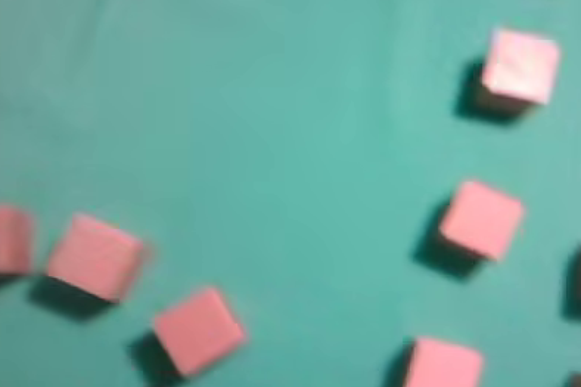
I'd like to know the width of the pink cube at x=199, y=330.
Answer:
Looks like 3.2 centimetres.
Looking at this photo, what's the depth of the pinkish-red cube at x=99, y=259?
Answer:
About 32.6 centimetres.
